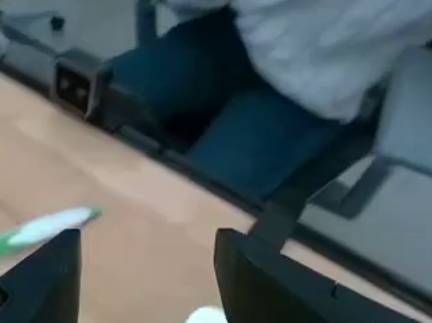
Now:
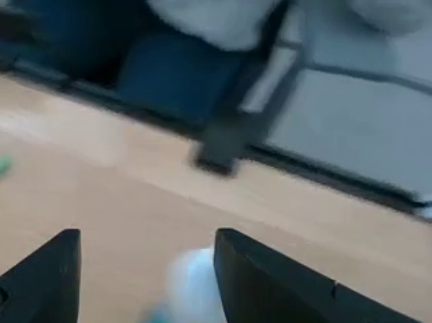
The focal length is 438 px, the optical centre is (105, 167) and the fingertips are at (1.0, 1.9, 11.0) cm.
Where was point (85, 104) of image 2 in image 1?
[169, 169]
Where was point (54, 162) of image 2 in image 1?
[136, 214]
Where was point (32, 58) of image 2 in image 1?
[135, 125]
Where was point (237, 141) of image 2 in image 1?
[289, 221]
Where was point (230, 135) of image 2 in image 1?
[284, 213]
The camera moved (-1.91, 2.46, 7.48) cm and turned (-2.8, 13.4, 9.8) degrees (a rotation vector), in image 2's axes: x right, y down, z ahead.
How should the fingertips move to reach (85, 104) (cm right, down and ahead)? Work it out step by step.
Same point in image 1: (169, 169)
Lens distortion: small
With the camera's turn undone = (169, 169) rotated by (2.8, -13.4, -9.8) degrees = (64, 146)
Parallax in y = 146 - 104 = 42 px
Pixels from centre = 146 - 167 = -21 px
Depth = (focal length * move down - pixels from centre * move ahead) / parallax = (438 * 2.46 - (-21) * 7.48) / 42 = (1077.48 - (-157.08)) / 42 = 1234.56 / 42 = 29.4 cm
Right of the camera = (x - centre x) * depth / focal length = (85 - 105) * 29.4 / 438 = -1.3 cm
Down from the camera = (y - centre y) * depth / focal length = (104 - 167) * 29.4 / 438 = -4.2 cm
From the fingertips = (right, down, depth) - fingertips = (-1.3, -4.2, 29.4) - (1.0, 1.9, 11.0) = (-2.3, -6.1, 18.4) cm
If I closed now, would that point be between the fingertips? no
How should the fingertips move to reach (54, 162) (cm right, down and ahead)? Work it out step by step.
Same point in image 1: (136, 214)
Lens distortion: small
With the camera's turn undone = (136, 214) rotated by (2.8, -13.4, -9.8) degrees = (39, 196)
Parallax in y = 196 - 162 = 34 px
Pixels from centre = 196 - 167 = 29 px
Depth = (focal length * move down - pixels from centre * move ahead) / parallax = (438 * 2.46 - 29 * 7.48) / 34 = (1077.48 - 216.92) / 34 = 860.56 / 34 = 25.3 cm
Right of the camera = (x - centre x) * depth / focal length = (54 - 105) * 25.3 / 438 = -2.9 cm
Down from the camera = (y - centre y) * depth / focal length = (162 - 167) * 25.3 / 438 = -0.3 cm
From the fingertips = (right, down, depth) - fingertips = (-2.9, -0.3, 25.3) - (1.0, 1.9, 11.0) = (-3.9, -2.2, 14.3) cm
If I closed now, would that point be between the fingertips? no
